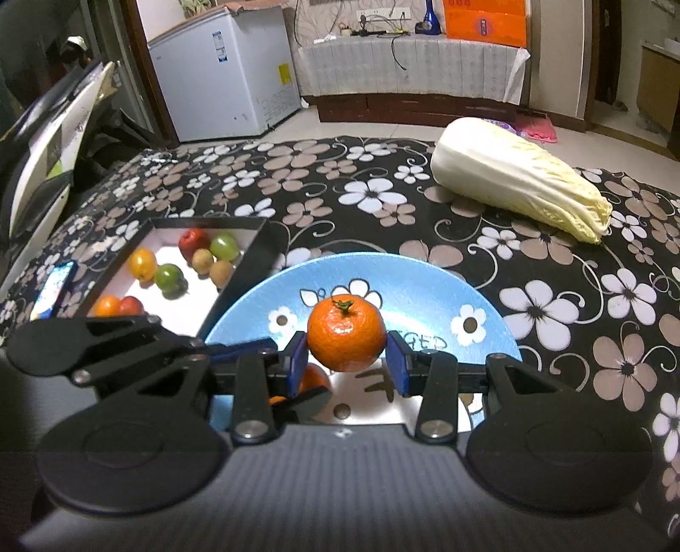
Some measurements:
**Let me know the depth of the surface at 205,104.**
~174 cm

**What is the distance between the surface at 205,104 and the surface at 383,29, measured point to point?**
~125 cm

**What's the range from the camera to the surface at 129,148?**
~119 cm

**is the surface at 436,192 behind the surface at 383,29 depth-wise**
no

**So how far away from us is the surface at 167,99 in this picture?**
~180 cm

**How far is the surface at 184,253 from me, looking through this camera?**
~30 cm

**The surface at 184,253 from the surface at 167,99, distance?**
~220 cm

